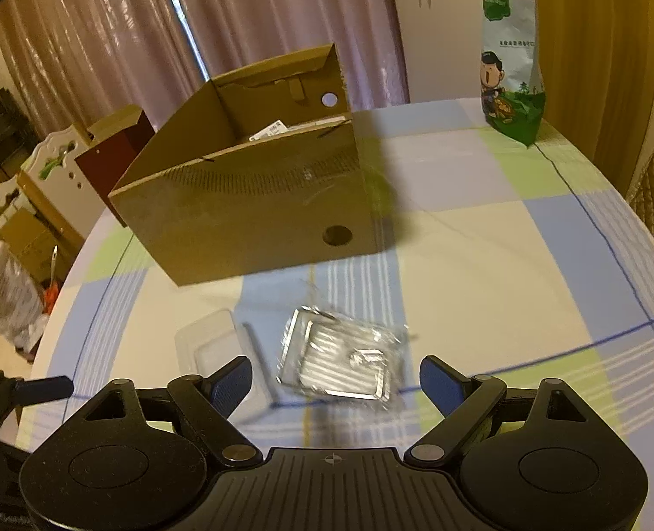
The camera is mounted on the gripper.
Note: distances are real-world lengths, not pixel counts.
Measured point to point, point 432,91 and point 607,271 are 35.4in apart.
Of point 432,91 and point 607,271, the one with the larger depth is point 432,91.
Looking through the camera, point 171,307 is about 11.7in away.
Point 498,239 and point 198,100 sit about 16.7in from each other.
The vector from point 468,321 to point 171,307 has a length of 10.7in.
The range from the camera to point 498,239 is 10.2in.
Looking through the camera, point 198,100 is about 15.6in away.
